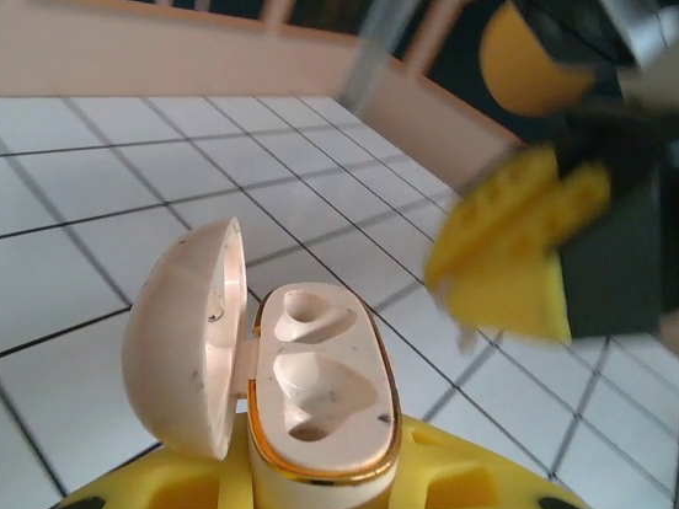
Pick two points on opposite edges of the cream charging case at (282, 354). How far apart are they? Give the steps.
Real span ≈ 4.0 cm
Edge pixels: (131, 315), (393, 383)
Span in the image = √((393 - 131)² + (383 - 315)²) = 271 px
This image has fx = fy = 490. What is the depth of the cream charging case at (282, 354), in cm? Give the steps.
Distance from the camera = focal length · real span / span in the image = 490 · 4.0 / 271 = 7.2 cm
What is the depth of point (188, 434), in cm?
6.4
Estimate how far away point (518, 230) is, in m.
0.162
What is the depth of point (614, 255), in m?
0.144
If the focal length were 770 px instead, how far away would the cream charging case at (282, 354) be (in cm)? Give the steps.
Distance from the camera = focal length · real span / span in the image = 770 · 4.0 / 271 = 11.4 cm
